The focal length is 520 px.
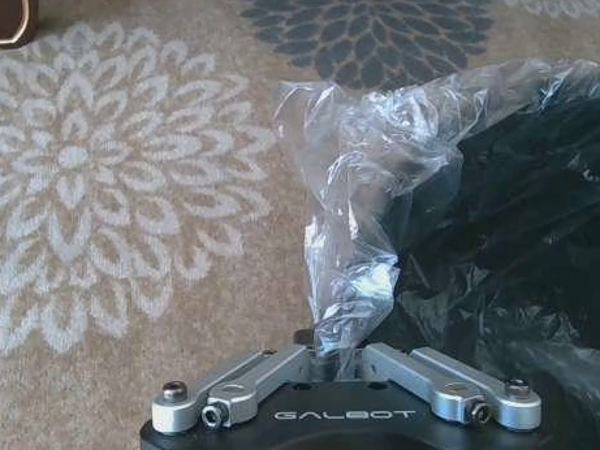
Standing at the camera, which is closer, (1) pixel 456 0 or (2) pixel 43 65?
(2) pixel 43 65

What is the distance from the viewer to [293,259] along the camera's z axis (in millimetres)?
535

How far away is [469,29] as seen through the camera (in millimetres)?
749

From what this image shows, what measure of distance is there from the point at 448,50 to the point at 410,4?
0.344 ft

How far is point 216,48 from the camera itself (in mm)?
683

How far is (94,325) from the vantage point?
1.574ft

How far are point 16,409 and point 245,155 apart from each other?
0.338 metres

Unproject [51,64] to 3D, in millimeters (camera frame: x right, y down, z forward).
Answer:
(-314, -203, 644)

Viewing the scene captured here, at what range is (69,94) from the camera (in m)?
0.621

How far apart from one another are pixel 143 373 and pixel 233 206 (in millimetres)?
195

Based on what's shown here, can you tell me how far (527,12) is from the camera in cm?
78.3

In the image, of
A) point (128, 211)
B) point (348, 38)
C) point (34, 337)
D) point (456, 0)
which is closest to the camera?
point (34, 337)

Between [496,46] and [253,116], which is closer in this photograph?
[253,116]

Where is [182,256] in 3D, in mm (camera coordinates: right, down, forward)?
(-119, 32, 524)

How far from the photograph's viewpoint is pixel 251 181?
0.579 metres

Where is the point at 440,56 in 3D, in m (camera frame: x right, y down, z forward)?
(0.197, -0.236, 0.714)

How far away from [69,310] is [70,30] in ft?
1.307

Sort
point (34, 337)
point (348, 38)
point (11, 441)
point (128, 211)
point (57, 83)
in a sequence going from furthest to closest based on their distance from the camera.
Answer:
1. point (348, 38)
2. point (57, 83)
3. point (128, 211)
4. point (34, 337)
5. point (11, 441)

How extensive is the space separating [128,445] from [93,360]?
0.270 feet

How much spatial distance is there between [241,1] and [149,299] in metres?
0.465

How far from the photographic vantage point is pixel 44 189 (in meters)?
0.550

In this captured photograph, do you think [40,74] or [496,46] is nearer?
[40,74]

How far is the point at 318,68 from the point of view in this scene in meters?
0.681
